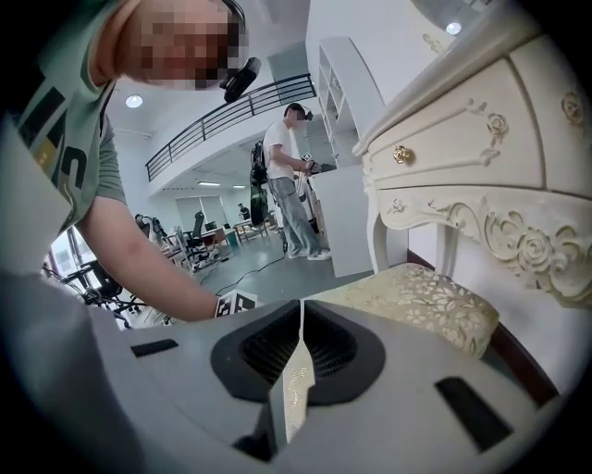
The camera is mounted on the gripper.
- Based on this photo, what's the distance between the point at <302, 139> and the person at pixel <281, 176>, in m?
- 3.30 metres
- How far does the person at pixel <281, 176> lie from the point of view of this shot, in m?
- 1.21 metres
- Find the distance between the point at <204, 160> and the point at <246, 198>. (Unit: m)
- 2.73 metres
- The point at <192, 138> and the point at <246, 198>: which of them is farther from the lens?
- the point at <246, 198>
